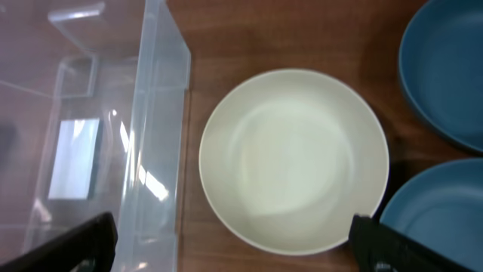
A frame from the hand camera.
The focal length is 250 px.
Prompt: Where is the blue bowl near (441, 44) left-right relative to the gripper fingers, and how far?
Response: 24.8 cm right, approximately.

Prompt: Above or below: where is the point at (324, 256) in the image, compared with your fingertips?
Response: The point at (324, 256) appears below the fingertips in the image.

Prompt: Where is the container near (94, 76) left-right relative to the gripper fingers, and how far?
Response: 24.1 cm left, approximately.

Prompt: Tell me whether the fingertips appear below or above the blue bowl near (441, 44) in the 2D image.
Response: The fingertips appear below the blue bowl near (441, 44) in the 2D image.

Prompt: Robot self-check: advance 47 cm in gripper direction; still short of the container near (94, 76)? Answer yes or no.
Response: No

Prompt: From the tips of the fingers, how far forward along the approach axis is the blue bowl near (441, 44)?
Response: About 24.9 cm, forward only.

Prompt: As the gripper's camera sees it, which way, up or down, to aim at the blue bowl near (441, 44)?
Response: Direction: up.

